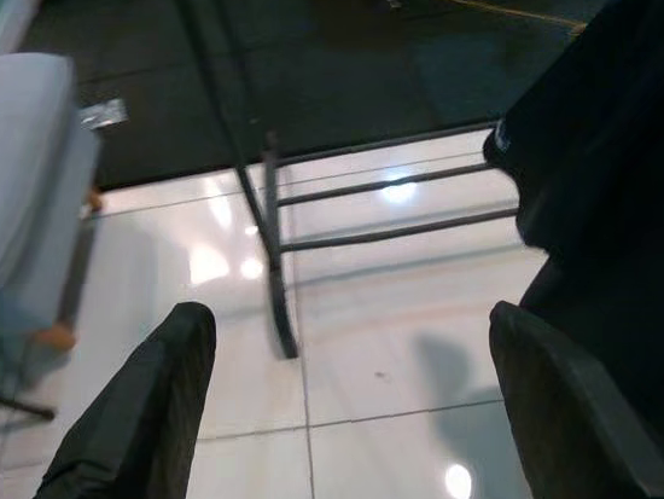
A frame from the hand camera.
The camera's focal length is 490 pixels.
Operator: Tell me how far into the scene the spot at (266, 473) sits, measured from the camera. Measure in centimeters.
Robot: 75.3
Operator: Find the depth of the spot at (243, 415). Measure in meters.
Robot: 0.810
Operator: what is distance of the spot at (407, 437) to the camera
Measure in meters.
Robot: 0.758
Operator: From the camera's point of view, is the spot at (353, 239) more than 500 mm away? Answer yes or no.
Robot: yes
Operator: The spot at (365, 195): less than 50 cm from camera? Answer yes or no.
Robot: no
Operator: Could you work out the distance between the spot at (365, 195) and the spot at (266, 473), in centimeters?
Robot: 57.1
